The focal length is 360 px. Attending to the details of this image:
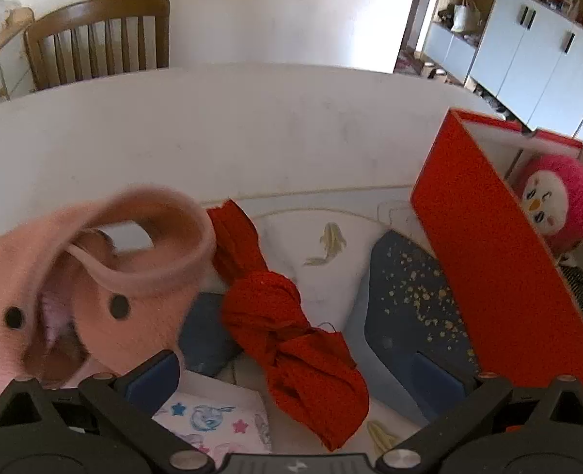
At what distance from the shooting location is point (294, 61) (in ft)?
3.94

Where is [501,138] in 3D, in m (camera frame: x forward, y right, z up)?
(0.286, 0.193, 0.095)

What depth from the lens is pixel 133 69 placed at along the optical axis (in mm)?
990

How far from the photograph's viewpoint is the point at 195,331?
23.6cm

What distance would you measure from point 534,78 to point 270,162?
88.31 inches

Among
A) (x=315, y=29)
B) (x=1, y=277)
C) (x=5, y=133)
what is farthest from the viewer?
(x=315, y=29)

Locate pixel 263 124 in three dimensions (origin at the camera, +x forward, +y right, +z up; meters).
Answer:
(0.406, -0.032, 0.130)

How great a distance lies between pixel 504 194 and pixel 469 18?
2.93 metres

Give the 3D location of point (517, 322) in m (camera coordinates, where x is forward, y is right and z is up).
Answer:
(0.197, 0.147, -0.053)

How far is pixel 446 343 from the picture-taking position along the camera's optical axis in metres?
0.25

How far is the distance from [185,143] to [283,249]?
0.568ft

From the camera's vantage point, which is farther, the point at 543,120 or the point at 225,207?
the point at 543,120

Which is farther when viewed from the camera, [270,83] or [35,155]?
[270,83]

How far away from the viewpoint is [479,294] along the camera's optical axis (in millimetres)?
242

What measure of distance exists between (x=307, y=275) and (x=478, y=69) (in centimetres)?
265.9

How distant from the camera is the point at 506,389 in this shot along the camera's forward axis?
7.5 centimetres

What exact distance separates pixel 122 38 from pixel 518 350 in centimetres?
119.0

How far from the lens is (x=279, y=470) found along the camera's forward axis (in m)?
0.05

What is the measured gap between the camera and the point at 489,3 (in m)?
2.06

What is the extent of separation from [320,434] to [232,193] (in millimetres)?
225

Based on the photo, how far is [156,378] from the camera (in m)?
0.10

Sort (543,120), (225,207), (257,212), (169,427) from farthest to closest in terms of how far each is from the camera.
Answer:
(543,120) → (257,212) → (225,207) → (169,427)

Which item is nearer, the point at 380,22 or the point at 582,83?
the point at 380,22
